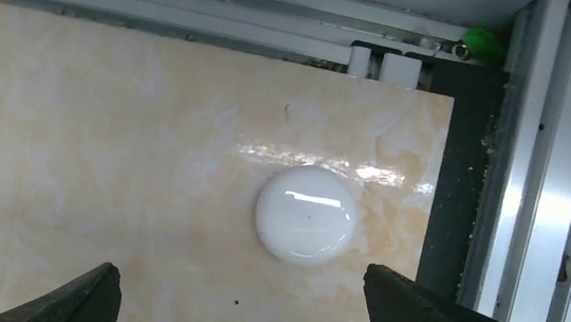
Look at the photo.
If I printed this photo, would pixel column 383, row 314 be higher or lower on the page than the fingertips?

lower

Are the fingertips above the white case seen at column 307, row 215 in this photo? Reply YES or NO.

NO

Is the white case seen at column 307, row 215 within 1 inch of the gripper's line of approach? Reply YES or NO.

NO

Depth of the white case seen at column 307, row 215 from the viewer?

roughly 8.0 inches

